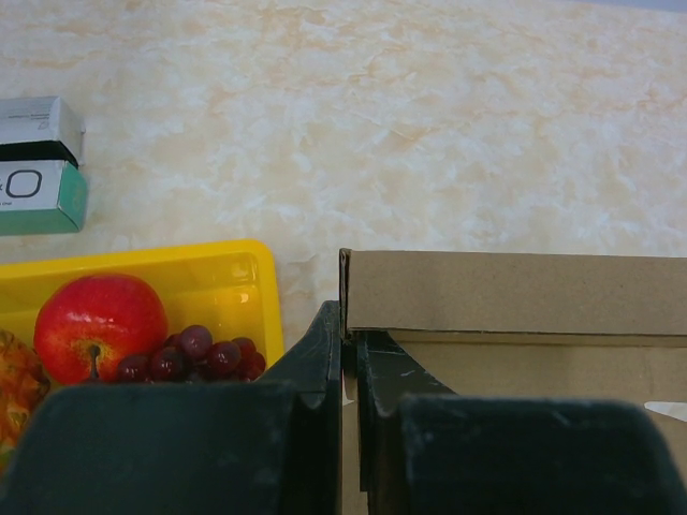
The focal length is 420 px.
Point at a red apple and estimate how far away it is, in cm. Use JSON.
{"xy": [111, 311], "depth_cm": 25.4}
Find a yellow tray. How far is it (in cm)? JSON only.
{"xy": [218, 287], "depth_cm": 34.3}
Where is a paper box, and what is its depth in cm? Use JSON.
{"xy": [499, 324], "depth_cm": 10.2}
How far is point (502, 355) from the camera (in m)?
0.18
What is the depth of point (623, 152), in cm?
46.8
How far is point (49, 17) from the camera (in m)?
0.44
